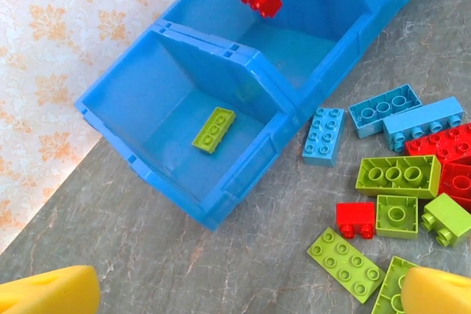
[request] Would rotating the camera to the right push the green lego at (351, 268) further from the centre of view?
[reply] no
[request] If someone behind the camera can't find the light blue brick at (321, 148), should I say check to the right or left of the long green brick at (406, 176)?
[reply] left
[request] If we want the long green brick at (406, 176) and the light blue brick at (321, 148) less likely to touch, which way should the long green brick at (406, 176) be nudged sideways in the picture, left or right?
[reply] right
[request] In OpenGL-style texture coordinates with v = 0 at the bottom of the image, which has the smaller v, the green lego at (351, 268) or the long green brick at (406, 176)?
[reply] the green lego
